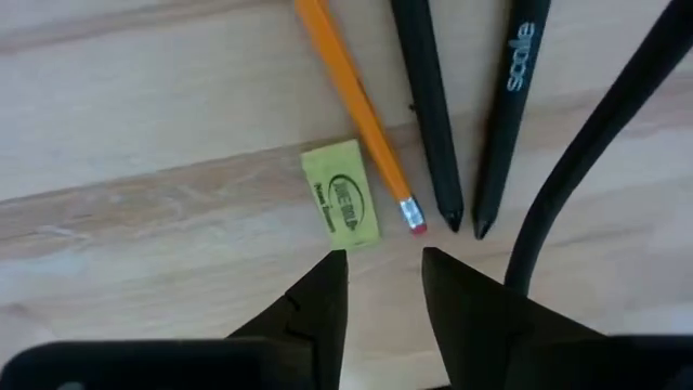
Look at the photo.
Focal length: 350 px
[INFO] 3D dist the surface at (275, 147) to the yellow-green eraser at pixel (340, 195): 0.027 m
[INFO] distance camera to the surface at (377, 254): 0.149 m
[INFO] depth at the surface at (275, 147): 0.116 m
